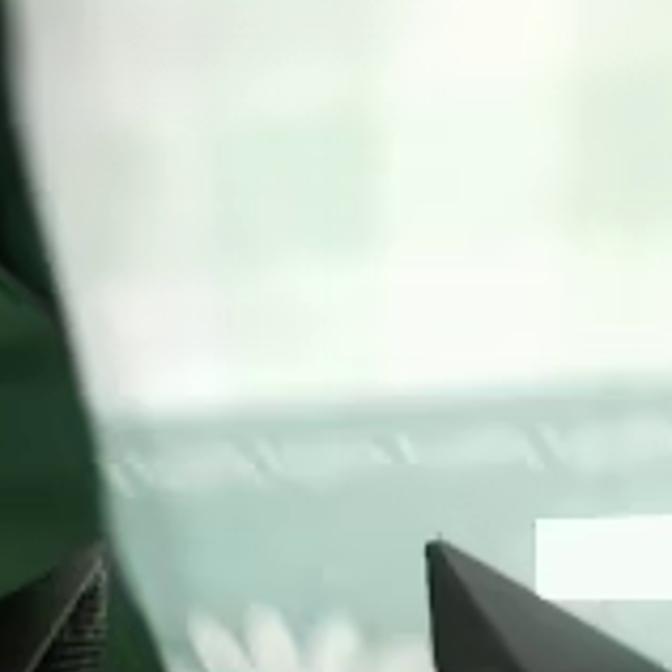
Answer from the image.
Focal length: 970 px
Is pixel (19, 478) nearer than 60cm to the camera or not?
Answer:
yes
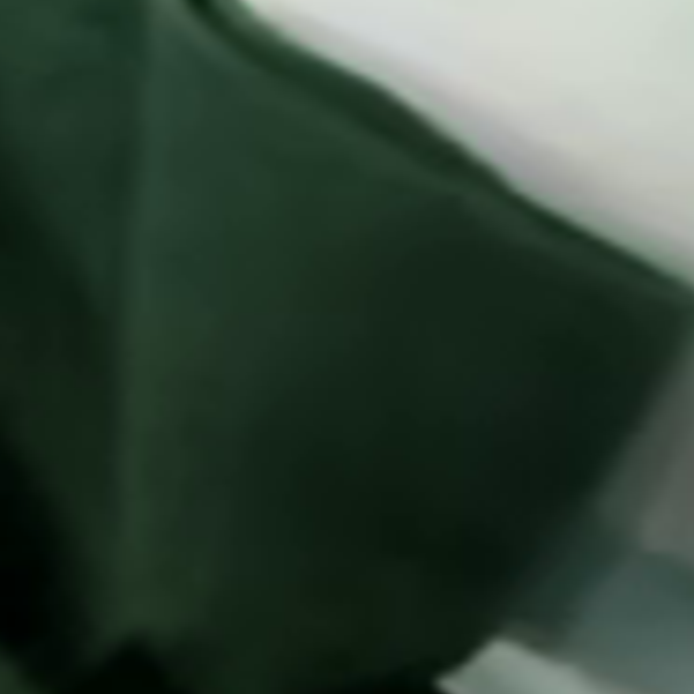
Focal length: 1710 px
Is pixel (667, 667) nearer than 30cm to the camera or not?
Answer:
yes
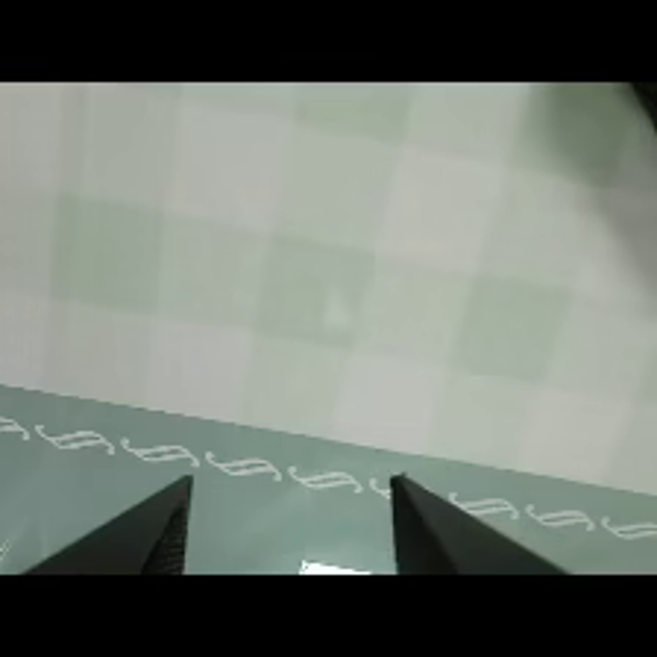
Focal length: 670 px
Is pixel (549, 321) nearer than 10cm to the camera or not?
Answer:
no
